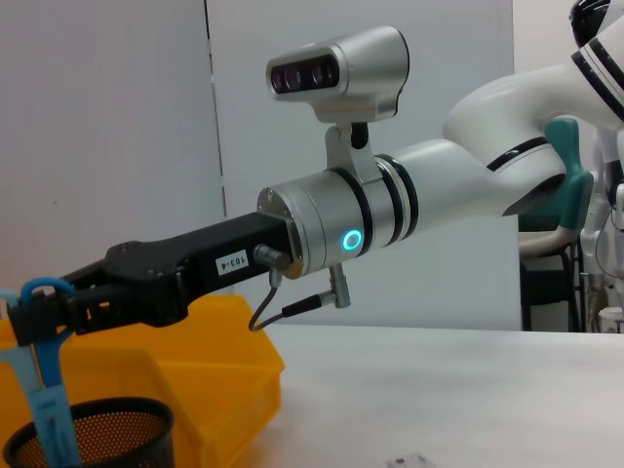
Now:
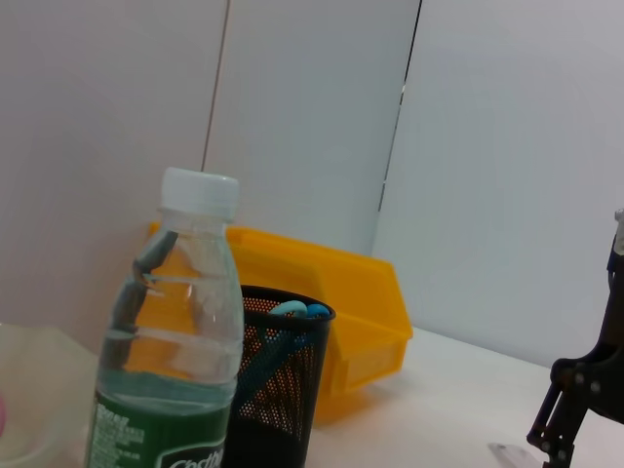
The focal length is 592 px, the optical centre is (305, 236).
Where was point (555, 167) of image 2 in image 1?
[383, 130]
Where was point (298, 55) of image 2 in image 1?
[73, 81]
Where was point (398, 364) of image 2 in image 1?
[276, 403]
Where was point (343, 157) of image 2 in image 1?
[167, 174]
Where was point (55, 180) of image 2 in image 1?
out of view
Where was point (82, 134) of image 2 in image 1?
out of view
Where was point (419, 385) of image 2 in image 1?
[308, 405]
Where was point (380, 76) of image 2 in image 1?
[182, 76]
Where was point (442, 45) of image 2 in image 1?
[239, 27]
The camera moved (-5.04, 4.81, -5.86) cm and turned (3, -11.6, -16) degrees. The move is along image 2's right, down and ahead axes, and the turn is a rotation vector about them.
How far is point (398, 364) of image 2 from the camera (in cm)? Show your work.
In image 1: (276, 403)
Lens distortion: small
Corrected for the turn = (276, 403) rotated by (-3, 11.6, 16) degrees = (345, 439)
Parallax in y = 439 − 364 = 75 px
Pixels from centre = 439 − 236 = 203 px
Depth = (focal length × move down − pixels from centre × move ahead) / parallax = (592 × 4.81 − 203 × (-5.86)) / 75 = (2847.52 − (-1189.58)) / 75 = 4037.1 / 75 = 53.8 cm
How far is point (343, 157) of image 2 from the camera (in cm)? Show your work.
In image 1: (167, 174)
Lens distortion: small
Corrected for the turn = (167, 174) rotated by (-3, 11.6, 16) degrees = (306, 188)
Parallax in x = 306 − 343 = -37 px
Pixels from centre = 306 − 305 = 1 px
Depth = (focal length × move right − pixels from centre × move ahead) / parallax = (592 × (-5.04) − 1 × (-5.86)) / (-37) = (-2983.68 − (-5.86)) / (-37) = -2977.82 / (-37) = 80.5 cm
